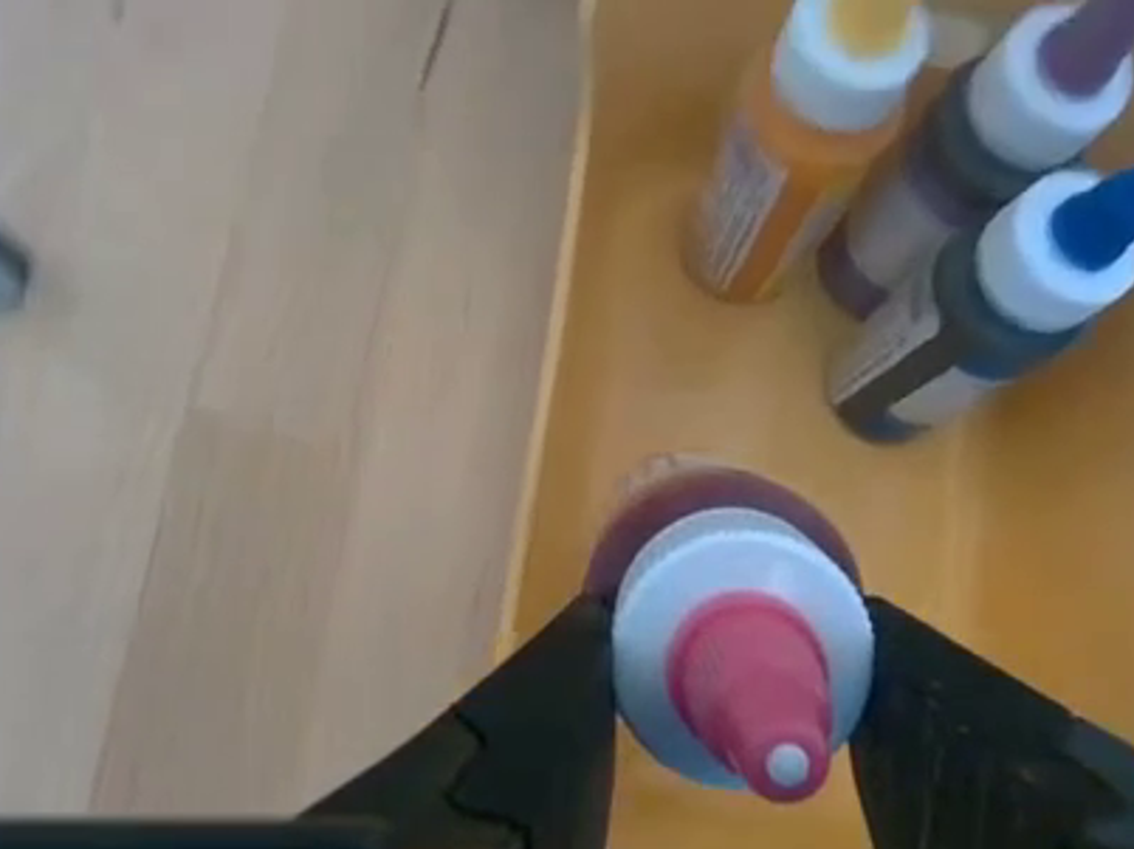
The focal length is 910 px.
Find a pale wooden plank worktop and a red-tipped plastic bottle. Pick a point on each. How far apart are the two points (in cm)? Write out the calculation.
Pale wooden plank worktop: pixel (156, 424), depth ≈ 23.8 cm
Red-tipped plastic bottle: pixel (740, 647), depth ≈ 8.6 cm
Gap across the image ≈ 14.0 cm
Depth gap = 23.8 − 8.6 = 15.2 cm
Distance = √(gap across the image² + depth gap²) = √(14.0² + 15.2²) = 20.7 cm
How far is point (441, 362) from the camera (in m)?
0.251
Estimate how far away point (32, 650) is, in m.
0.222
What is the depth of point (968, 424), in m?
0.264
